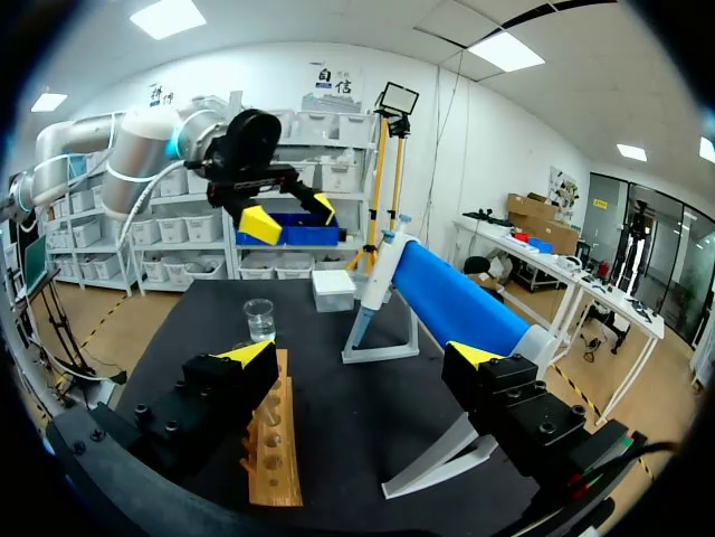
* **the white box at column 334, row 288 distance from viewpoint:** 61.4 centimeters.
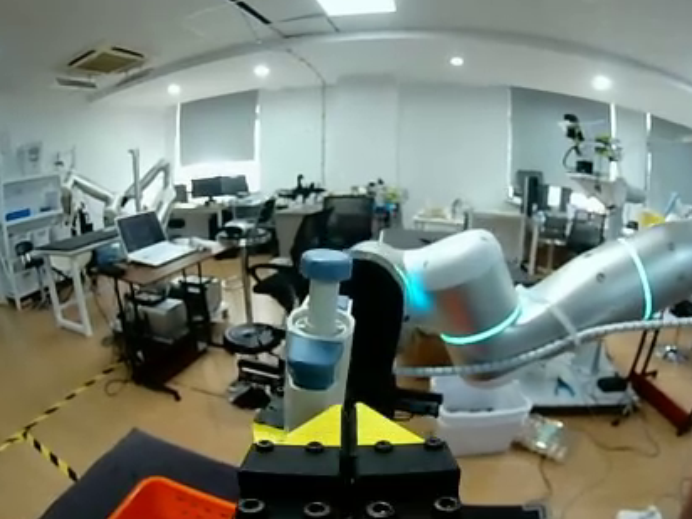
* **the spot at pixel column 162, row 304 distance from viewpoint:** 228.1 centimeters.
